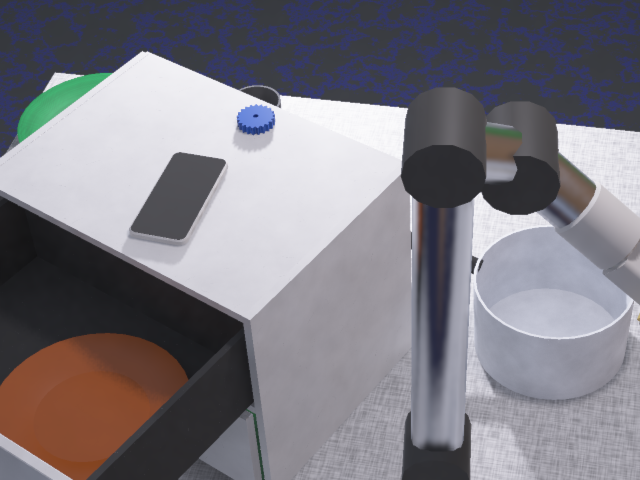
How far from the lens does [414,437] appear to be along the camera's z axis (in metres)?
1.462

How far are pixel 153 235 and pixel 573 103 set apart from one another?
6.341 feet

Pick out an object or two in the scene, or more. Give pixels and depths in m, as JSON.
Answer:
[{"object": "phone", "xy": [179, 198], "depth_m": 1.599}, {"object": "plate", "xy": [86, 398], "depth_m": 1.588}]

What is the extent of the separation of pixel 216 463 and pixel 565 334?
489mm

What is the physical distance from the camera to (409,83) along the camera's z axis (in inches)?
133.48

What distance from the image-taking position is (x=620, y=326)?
1.714 meters

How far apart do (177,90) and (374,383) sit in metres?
0.444

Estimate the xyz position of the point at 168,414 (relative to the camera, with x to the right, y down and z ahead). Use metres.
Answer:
(-0.154, 0.178, 1.439)

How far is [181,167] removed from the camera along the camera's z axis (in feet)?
5.374

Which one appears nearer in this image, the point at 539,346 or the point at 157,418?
the point at 157,418

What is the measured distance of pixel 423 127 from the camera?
1.183m

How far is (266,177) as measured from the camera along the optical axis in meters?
1.629

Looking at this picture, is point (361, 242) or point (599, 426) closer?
point (361, 242)

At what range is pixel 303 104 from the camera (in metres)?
2.227

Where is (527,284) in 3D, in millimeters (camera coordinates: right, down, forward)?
(278, 60, 1891)

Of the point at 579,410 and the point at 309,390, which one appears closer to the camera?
the point at 309,390

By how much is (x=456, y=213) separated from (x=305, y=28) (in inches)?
95.01

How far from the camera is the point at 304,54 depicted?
350.0 cm
